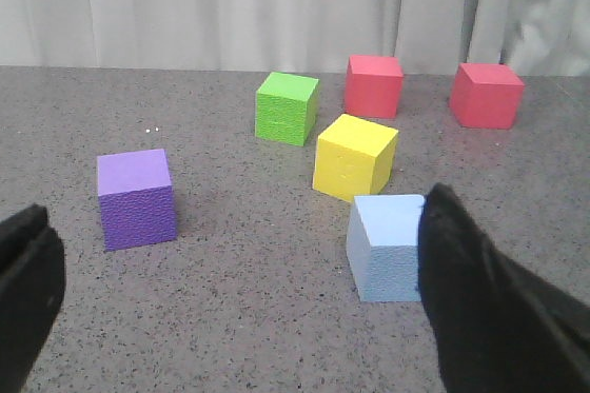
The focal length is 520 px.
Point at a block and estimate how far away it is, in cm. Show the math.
Position in the image: (134, 179)
Edges: (130, 152), (142, 245)
Size in pixels = √((142 - 130)² + (245 - 152)²) = 94 px
Real size ≈ 8.2 cm
Depth = focal length × real size / size in pixels = 520 × 8.2 / 94 = 45.4 cm
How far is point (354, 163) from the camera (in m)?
0.483
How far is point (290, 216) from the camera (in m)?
0.488
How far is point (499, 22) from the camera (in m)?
0.733
